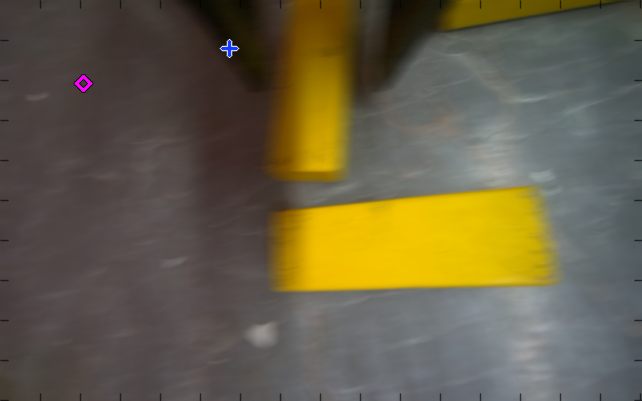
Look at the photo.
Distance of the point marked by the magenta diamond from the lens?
Close to 16.3 cm.
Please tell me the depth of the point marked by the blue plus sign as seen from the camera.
The depth is 7.1 cm.
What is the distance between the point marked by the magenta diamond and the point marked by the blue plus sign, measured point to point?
Just about 17.6 cm.
